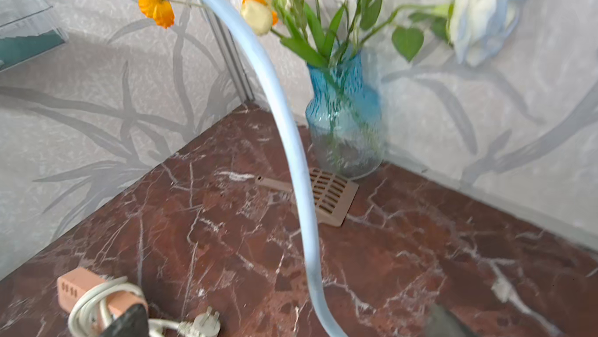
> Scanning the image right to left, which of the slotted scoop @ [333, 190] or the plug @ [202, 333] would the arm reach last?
the plug
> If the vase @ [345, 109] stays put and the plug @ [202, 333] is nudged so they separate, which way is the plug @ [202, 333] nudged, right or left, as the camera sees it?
left
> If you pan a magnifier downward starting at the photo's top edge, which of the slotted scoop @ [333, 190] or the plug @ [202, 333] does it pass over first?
the slotted scoop
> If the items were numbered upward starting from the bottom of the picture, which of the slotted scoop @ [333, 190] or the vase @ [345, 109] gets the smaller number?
the slotted scoop
